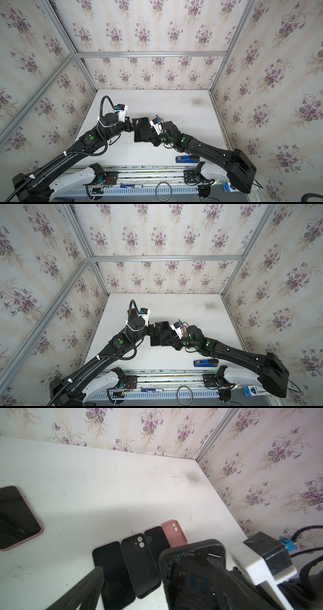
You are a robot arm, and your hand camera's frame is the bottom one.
Q1. Is the empty black case @ (x=139, y=565) further left than the gripper is? (Y/N)
A1. Y

Q2. What's the approach-axis offset to the bare black phone @ (x=113, y=574) from the fingertips in cm? Use a full sentence.
A2. Along where the gripper points, the separation between its tips and the bare black phone @ (x=113, y=574) is 12.3 centimetres.

Q3. Is the pink case @ (x=174, y=533) less than 80 centimetres away from the gripper tips or not? (Y/N)
A3. Y

Q4. Tell me the sideways distance I'd have to cover to line up with the bare black phone @ (x=113, y=574). Give it in cm. Use a full sentence.
A4. Lining my fingers up with the bare black phone @ (x=113, y=574) takes a sideways move of 11.6 centimetres left.

Q5. How far does the hand have to reach forward to get level with the empty black case @ (x=139, y=565) in cm? Use a full sentence.
A5. The empty black case @ (x=139, y=565) lies ahead of the gripper tips, along the gripper axis, by 15.6 centimetres.

